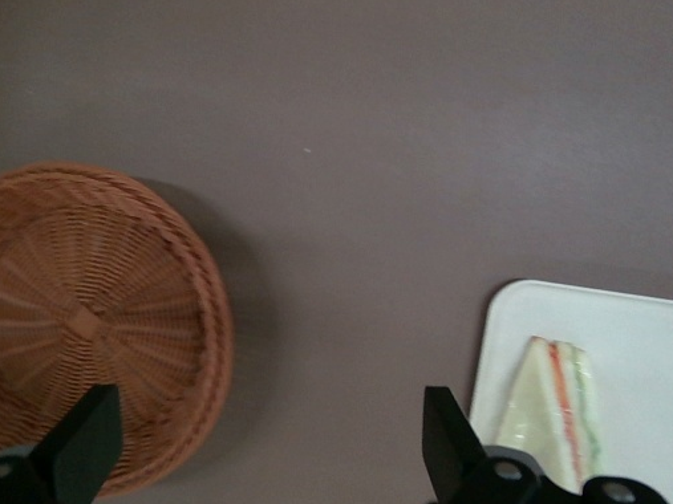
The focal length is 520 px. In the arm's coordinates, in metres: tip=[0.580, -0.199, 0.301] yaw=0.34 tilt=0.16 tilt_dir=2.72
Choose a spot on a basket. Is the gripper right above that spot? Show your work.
Basket: pixel (60, 313)
Spot straight below the gripper: (336, 266)
Offset right in the picture ≈ -0.256 m
Offset up in the picture ≈ -0.043 m
Picture right, in the arm's axes = (cos(yaw), sin(yaw)) = (cos(0.34), sin(0.34)) = (0.943, 0.333)
Picture up, in the arm's axes = (-sin(yaw), cos(yaw)) = (-0.333, 0.943)
Move = offset right * picture right + offset up * picture up = -0.256 * (0.943, 0.333) + (-0.043) * (-0.333, 0.943) = (-0.227, -0.126) m
Goal = tip + move = (0.580, -0.199) + (-0.227, -0.126) = (0.353, -0.325) m
Distance to move = sqrt((-0.227)^2 + (-0.126)^2) = 0.260 m
Lined up (within 0.02 m)? 0.260 >= 0.02, so no
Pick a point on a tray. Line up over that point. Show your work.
Tray: pixel (656, 353)
Spot straight below the gripper: (336, 266)
Offset right in the picture ≈ 0.271 m
Offset up in the picture ≈ -0.075 m
Picture right, in the arm's axes = (cos(yaw), sin(yaw)) = (cos(0.34), sin(0.34)) = (0.943, 0.333)
Picture up, in the arm's axes = (-sin(yaw), cos(yaw)) = (-0.333, 0.943)
Move = offset right * picture right + offset up * picture up = 0.271 * (0.943, 0.333) + (-0.075) * (-0.333, 0.943) = (0.281, 0.020) m
Goal = tip + move = (0.580, -0.199) + (0.281, 0.020) = (0.861, -0.179) m
Distance to move = sqrt(0.281^2 + 0.020^2) = 0.282 m
Lined up before the move (within 0.02 m)? 0.282 >= 0.02, so no
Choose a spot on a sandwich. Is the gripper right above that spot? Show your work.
Sandwich: pixel (555, 413)
Spot straight below the gripper: (336, 266)
Offset right in the picture ≈ 0.184 m
Offset up in the picture ≈ -0.124 m
Picture right, in the arm's axes = (cos(yaw), sin(yaw)) = (cos(0.34), sin(0.34)) = (0.943, 0.333)
Picture up, in the arm's axes = (-sin(yaw), cos(yaw)) = (-0.333, 0.943)
Move = offset right * picture right + offset up * picture up = 0.184 * (0.943, 0.333) + (-0.124) * (-0.333, 0.943) = (0.215, -0.056) m
Goal = tip + move = (0.580, -0.199) + (0.215, -0.056) = (0.795, -0.255) m
Distance to move = sqrt(0.215^2 + (-0.056)^2) = 0.222 m
Lined up (within 0.02 m)? 0.222 >= 0.02, so no
